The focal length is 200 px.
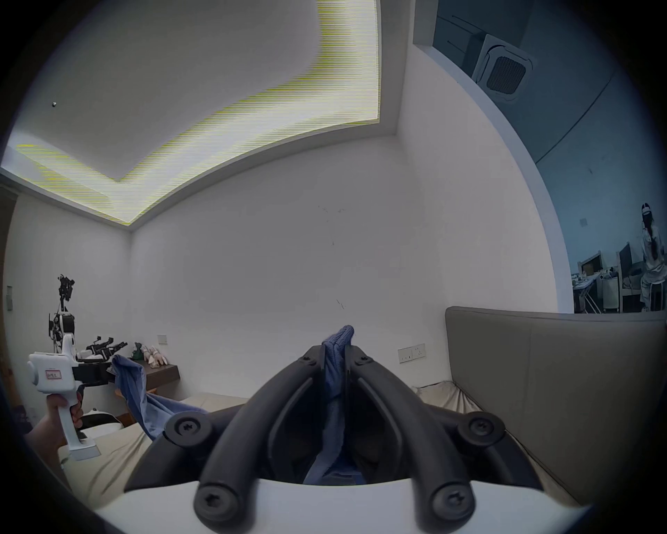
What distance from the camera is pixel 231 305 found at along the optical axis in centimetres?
132.4

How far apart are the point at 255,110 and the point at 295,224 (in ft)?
3.085

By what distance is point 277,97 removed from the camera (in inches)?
40.01

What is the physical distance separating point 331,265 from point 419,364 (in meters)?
0.862

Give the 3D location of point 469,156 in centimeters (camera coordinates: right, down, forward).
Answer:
(55.3, -45.2, 59.6)

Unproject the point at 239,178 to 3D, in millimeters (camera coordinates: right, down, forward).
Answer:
(-818, -769, 1485)

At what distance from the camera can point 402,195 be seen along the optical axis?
1.252 m

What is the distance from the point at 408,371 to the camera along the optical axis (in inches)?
42.95

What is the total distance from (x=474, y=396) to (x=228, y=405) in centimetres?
154.6

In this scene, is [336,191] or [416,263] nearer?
[416,263]

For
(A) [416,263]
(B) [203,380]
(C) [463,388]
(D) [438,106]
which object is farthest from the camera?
(B) [203,380]

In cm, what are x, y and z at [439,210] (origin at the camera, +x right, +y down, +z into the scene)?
(62.7, -33.2, 102.4)

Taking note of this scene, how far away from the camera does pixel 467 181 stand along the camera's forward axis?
67.1 centimetres

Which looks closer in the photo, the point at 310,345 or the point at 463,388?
the point at 463,388

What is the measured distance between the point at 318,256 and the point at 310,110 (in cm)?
109.6

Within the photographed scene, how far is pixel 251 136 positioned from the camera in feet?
4.197

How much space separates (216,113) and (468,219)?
175.0 centimetres

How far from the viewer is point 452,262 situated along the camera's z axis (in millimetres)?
995

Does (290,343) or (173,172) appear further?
(173,172)

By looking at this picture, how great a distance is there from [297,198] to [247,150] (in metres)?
0.634

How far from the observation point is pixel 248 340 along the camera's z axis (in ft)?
4.156

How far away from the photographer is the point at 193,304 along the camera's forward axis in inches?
54.45

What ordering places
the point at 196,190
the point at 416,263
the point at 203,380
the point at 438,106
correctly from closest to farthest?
the point at 438,106
the point at 416,263
the point at 203,380
the point at 196,190
